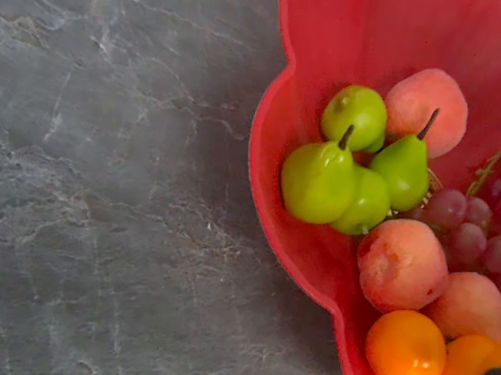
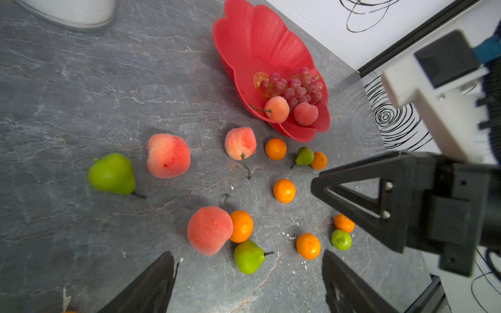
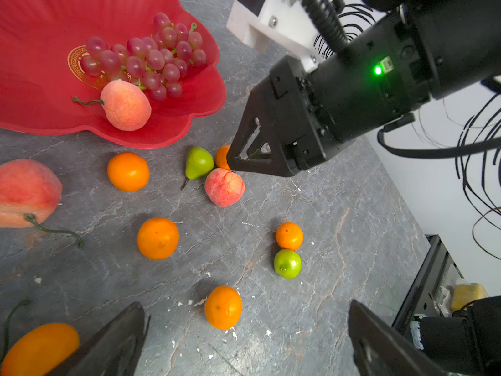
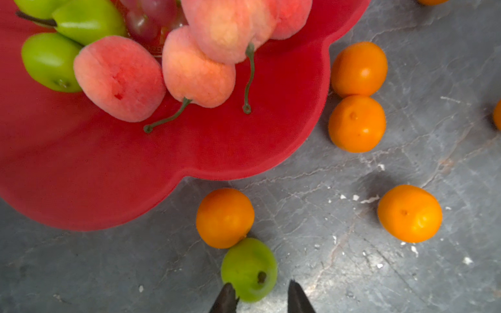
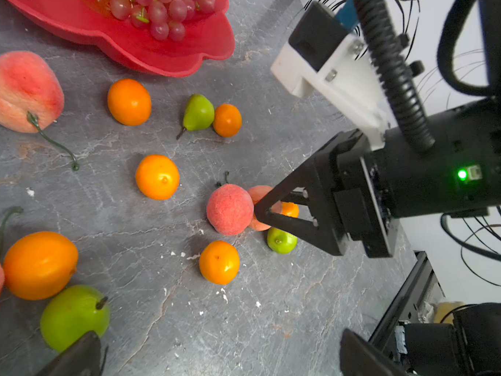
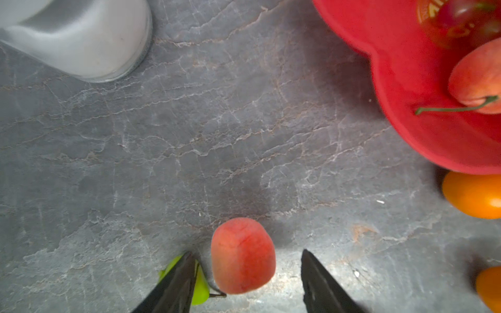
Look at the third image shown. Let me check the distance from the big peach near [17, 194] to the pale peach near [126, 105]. ~10.2 centimetres
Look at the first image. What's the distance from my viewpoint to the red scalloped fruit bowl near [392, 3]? ~27.4 centimetres
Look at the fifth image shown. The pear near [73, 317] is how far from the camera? ~10.8 centimetres
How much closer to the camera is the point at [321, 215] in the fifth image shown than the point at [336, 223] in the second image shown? 14.2 centimetres
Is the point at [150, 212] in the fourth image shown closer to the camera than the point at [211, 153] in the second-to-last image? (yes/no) Yes
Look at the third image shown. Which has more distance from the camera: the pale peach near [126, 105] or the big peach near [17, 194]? The pale peach
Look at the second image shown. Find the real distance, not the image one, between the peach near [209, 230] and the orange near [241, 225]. ~4.2 centimetres
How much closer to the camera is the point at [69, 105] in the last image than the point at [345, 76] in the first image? 12.9 centimetres
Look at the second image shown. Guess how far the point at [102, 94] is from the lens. ~18.0 centimetres
